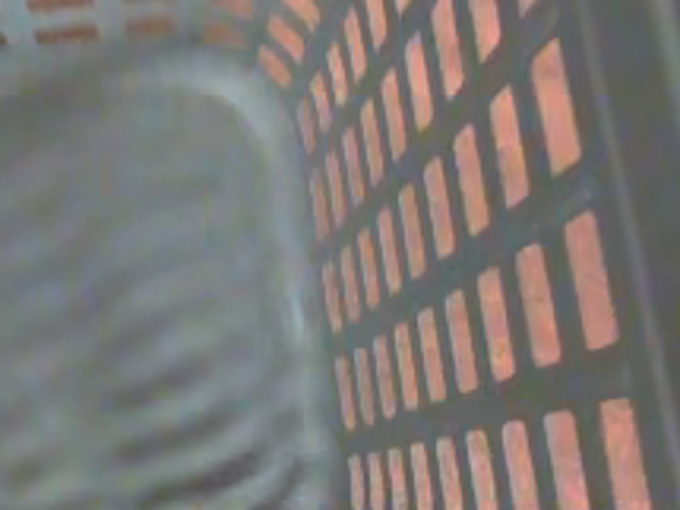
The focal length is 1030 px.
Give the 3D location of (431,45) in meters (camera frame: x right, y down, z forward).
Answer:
(0.023, -0.055, 0.285)

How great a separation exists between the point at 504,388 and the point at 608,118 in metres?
0.07

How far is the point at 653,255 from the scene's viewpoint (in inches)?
7.65

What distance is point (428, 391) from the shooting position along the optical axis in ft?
0.99

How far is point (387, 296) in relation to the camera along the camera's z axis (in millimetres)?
332

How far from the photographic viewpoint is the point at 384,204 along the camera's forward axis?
330 millimetres

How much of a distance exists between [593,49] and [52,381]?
10.04 inches

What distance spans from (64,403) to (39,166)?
9.8cm

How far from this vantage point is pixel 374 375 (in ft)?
1.15

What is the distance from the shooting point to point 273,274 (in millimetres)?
414

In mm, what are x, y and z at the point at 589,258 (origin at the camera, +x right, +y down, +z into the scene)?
(46, 1, 214)

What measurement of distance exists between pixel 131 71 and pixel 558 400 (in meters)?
0.26

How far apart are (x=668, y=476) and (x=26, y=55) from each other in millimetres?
307

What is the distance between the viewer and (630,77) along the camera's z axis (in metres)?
0.20

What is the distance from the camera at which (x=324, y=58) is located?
0.37 meters

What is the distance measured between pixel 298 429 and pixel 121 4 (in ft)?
0.58

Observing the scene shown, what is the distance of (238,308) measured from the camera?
408mm

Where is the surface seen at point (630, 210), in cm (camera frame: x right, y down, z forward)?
(5.0, -0.8, 20.0)
